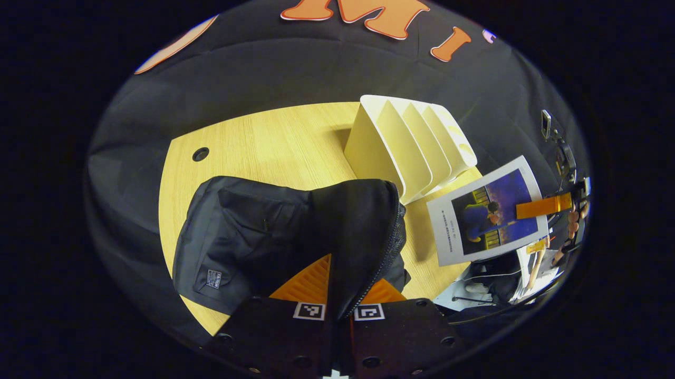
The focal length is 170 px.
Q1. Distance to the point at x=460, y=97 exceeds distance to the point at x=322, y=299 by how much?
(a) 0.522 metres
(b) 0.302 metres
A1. a

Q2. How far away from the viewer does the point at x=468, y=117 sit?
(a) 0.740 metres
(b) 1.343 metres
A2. a

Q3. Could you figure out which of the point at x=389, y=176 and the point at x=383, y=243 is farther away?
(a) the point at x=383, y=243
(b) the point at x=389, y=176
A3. b

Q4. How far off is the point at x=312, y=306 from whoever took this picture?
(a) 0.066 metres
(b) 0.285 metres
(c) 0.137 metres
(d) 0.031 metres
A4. a

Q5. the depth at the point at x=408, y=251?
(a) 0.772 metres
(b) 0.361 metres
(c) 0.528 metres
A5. b

